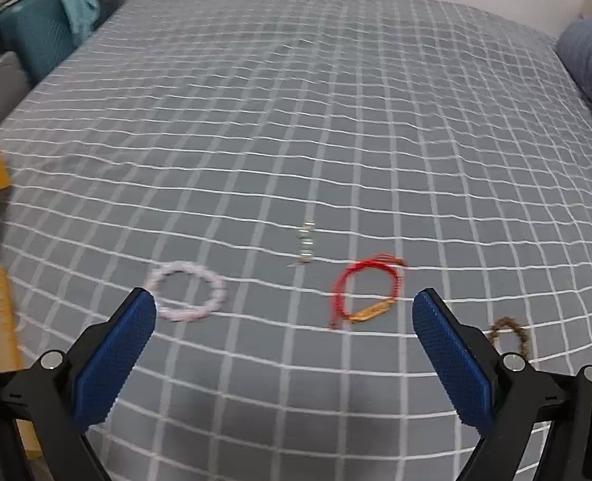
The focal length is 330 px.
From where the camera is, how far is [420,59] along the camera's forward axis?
1.999 feet

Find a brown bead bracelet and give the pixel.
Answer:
(511, 335)

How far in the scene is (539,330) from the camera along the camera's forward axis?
261 mm

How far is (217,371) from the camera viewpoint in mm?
254

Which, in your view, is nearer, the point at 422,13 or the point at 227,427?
the point at 227,427

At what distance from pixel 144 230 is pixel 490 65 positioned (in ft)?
2.712

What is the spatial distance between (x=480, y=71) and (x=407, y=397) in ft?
2.366

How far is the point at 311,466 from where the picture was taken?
0.211m

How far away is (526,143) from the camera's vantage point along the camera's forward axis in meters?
0.457

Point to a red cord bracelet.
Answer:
[366, 290]

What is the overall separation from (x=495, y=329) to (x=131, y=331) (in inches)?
11.98

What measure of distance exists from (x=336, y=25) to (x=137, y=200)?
2.097 ft

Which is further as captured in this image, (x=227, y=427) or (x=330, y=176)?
(x=330, y=176)

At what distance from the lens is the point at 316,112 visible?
481mm

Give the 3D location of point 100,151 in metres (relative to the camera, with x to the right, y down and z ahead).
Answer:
(-0.304, -0.131, 0.427)

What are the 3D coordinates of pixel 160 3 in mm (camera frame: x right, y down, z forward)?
(-427, -734, 756)

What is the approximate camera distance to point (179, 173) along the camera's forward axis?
0.397 meters

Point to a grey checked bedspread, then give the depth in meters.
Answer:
[331,113], 0.481 meters

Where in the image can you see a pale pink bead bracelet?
(188,292)

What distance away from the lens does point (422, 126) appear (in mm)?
467

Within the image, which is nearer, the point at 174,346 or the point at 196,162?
the point at 174,346
